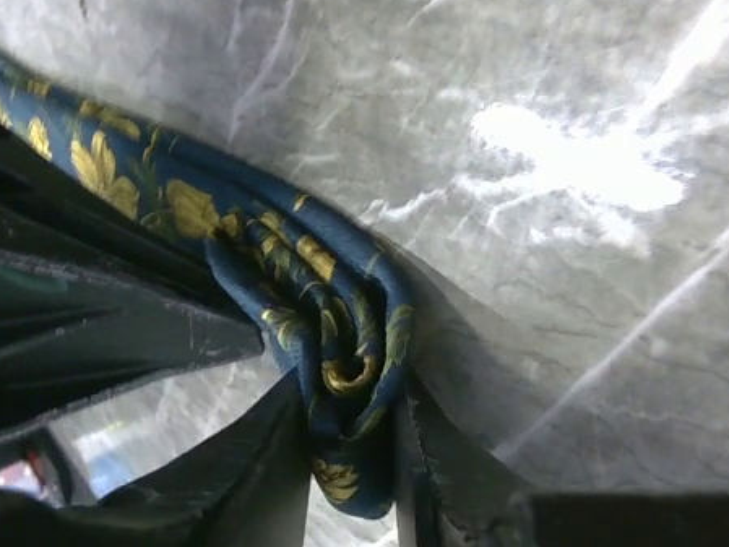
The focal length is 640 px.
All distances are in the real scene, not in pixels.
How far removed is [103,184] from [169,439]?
0.136m

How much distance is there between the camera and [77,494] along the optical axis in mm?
505

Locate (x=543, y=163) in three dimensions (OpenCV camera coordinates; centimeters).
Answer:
(2.9, -1.8, 10.5)

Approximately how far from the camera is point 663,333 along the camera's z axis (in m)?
0.098

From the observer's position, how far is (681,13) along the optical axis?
0.083 meters

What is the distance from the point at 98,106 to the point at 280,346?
133 mm

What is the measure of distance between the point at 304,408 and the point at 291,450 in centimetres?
1.8

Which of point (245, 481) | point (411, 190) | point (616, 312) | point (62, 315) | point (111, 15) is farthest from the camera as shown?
point (111, 15)

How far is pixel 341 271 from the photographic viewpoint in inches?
5.65

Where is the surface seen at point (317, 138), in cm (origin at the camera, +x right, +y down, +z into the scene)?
(-1.1, -3.0, 14.7)

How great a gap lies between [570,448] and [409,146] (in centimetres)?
6.6

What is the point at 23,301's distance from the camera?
147 mm

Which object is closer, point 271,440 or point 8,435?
point 271,440

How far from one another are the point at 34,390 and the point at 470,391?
0.364 feet

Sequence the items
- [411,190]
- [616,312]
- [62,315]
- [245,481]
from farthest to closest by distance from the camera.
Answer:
[62,315] > [411,190] > [616,312] > [245,481]

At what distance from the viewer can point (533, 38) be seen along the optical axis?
0.327 ft

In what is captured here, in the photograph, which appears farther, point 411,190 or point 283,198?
point 283,198

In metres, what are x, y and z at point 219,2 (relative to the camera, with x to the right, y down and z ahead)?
(-0.035, -0.066, 0.159)

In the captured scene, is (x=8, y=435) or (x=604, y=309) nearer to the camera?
(x=604, y=309)

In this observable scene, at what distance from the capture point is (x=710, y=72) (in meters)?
0.082

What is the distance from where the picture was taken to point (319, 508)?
0.674 feet

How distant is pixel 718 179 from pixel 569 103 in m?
0.025

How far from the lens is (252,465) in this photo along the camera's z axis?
8.7cm
